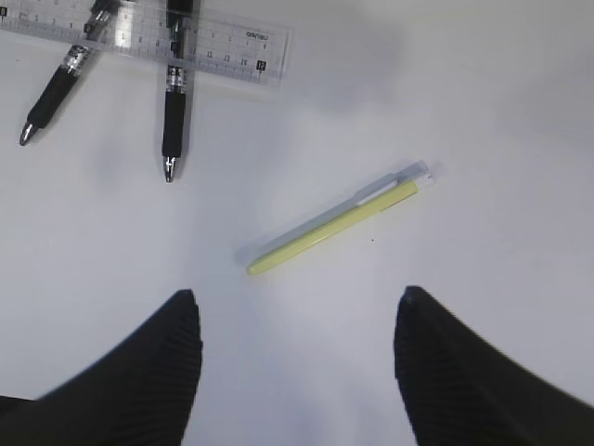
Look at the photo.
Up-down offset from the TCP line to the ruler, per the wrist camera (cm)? up by 4.7
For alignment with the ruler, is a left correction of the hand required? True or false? true
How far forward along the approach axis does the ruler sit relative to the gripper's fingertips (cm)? 17.5
